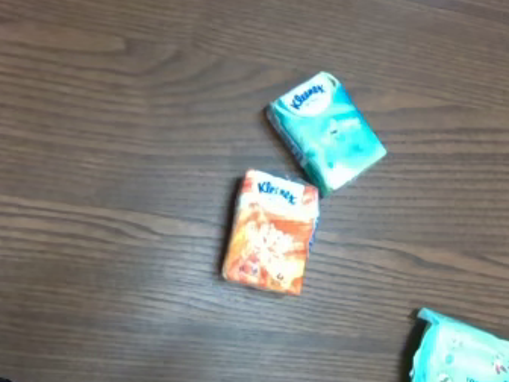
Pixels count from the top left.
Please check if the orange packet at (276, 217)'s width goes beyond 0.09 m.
no
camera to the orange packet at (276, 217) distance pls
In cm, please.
31.9 cm
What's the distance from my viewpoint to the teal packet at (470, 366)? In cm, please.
34.4 cm
